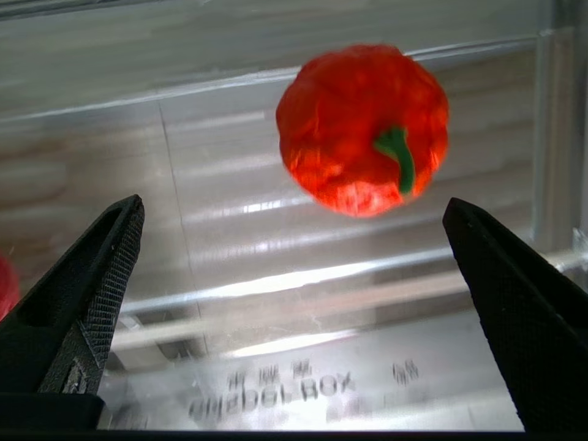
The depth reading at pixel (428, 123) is 175 mm.
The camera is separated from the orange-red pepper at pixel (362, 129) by 171 mm.
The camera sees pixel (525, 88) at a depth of 300 mm.
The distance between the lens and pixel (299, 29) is 276 mm.
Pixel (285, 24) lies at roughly 274 mm from the camera.
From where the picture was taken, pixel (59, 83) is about 260 mm away.
